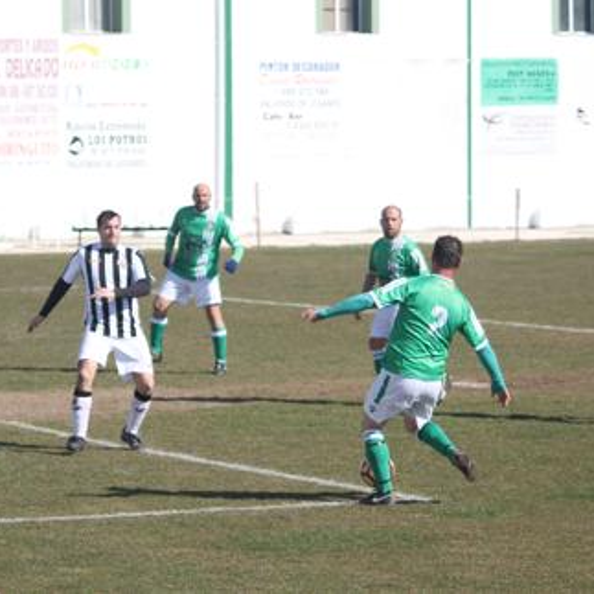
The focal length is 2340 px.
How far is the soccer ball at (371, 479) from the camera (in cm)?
1809.4
